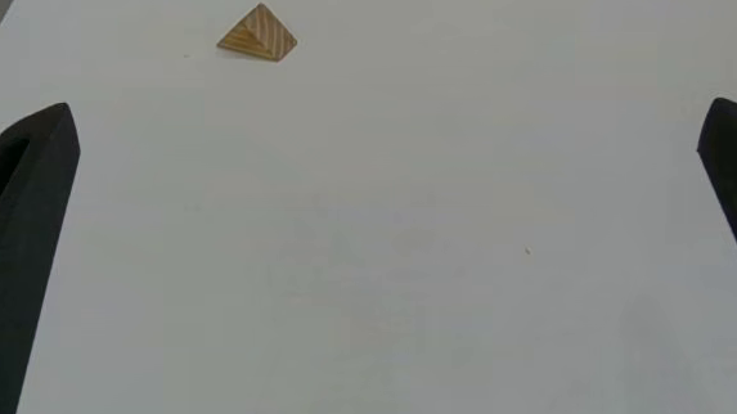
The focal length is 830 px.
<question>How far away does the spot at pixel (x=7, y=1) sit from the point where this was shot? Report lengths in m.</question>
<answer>~0.770 m</answer>
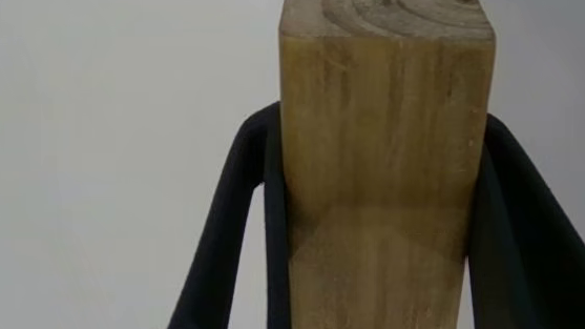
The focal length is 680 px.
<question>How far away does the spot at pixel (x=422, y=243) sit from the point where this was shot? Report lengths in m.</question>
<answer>~0.107 m</answer>
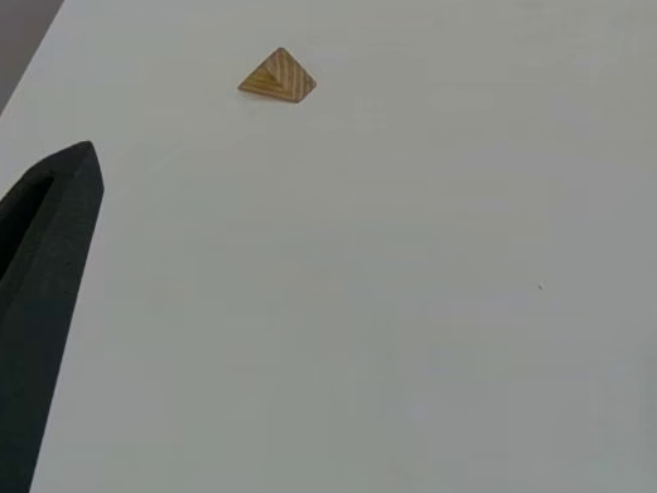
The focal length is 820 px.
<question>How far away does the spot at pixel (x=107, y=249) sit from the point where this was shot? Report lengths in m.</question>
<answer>~0.437 m</answer>
